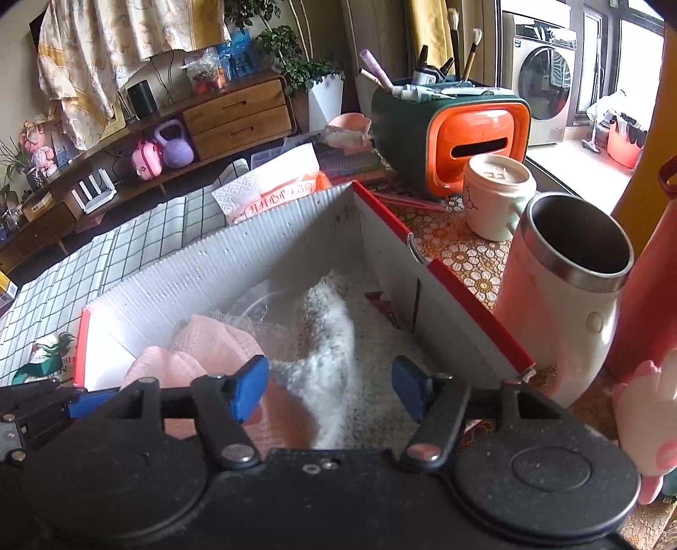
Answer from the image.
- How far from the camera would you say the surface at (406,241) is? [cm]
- 20.3 cm
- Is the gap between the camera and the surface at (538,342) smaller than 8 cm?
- Nope
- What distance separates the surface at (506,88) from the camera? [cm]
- 112.1 cm
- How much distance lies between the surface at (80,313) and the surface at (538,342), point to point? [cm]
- 54.2 cm
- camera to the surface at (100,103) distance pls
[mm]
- 1077 mm
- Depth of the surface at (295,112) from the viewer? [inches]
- 54.5 in
